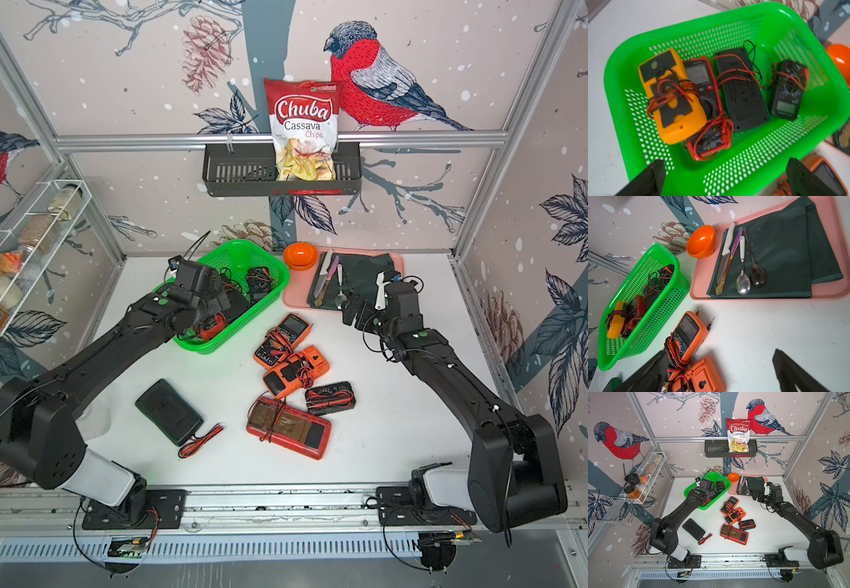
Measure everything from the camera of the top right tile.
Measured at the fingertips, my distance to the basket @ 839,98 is 10.4 inches.
